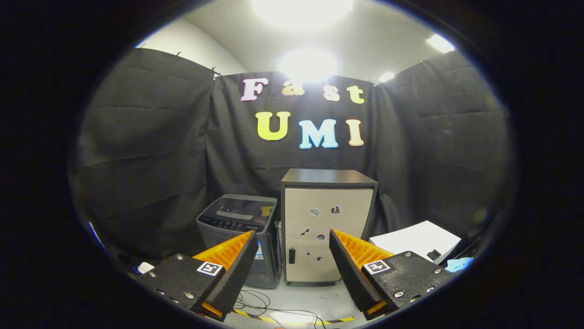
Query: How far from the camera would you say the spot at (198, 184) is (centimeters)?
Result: 99.2 cm
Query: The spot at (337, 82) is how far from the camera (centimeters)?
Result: 126.6 cm
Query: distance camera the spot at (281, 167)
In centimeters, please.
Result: 120.8 cm
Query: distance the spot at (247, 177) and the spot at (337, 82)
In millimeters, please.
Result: 1396 mm
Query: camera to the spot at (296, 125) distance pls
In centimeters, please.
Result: 122.5 cm
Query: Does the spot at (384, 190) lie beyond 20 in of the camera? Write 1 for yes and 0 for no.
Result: 1
